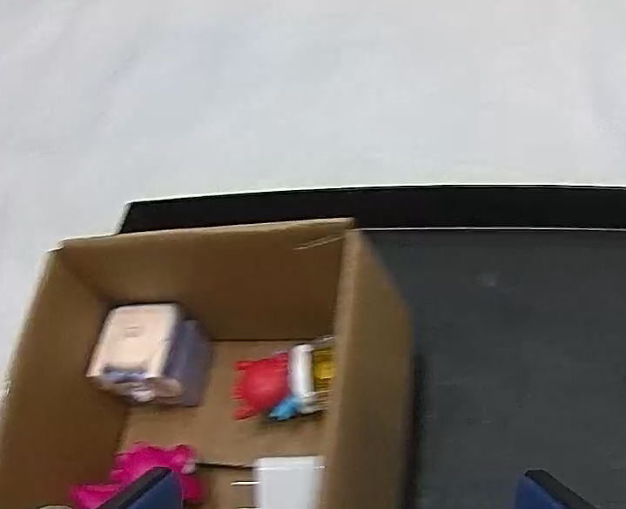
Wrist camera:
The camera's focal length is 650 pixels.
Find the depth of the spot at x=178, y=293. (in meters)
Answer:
Close to 0.317 meters.
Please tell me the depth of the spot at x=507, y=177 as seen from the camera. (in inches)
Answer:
The spot at x=507, y=177 sits about 15.0 inches away.
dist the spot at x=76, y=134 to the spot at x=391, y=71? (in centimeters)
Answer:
Estimated: 27.5 centimeters.
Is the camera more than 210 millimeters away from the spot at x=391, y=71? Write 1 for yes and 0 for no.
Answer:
1
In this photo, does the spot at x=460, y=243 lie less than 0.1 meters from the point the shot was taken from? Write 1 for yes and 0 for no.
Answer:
0
